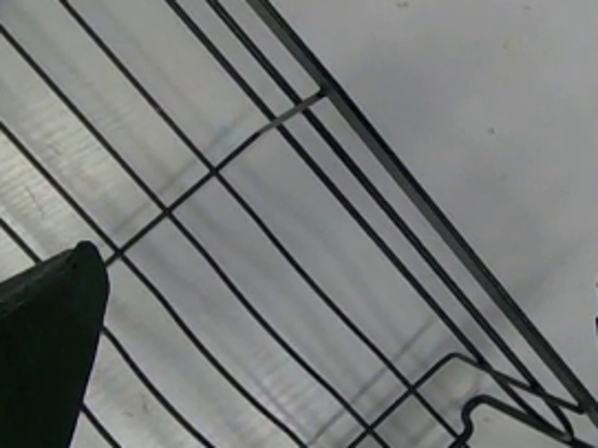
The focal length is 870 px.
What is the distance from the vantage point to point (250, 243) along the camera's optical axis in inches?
15.87

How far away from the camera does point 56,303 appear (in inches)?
5.26

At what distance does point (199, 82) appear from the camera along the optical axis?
39.5 centimetres

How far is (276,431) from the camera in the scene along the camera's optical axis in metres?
0.41

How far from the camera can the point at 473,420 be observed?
1.401 ft

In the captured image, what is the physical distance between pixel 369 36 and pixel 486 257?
12.2 centimetres

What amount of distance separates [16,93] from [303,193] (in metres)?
0.13

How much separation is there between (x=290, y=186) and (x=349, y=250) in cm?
4.2

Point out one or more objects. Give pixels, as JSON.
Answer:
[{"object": "black wire dish rack", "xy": [323, 102]}]

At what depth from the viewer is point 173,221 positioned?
1.290 feet

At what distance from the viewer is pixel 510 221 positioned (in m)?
0.42

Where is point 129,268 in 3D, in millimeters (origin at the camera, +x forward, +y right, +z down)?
(394, -74, 19)

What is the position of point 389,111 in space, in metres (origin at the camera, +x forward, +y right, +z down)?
(0.410, 0.044, -0.054)

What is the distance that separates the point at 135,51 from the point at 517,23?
0.605 feet

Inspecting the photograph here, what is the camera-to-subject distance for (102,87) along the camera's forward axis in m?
0.39

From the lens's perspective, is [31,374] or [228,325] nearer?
[31,374]

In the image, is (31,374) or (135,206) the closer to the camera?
(31,374)

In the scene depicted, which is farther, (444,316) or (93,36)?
(444,316)
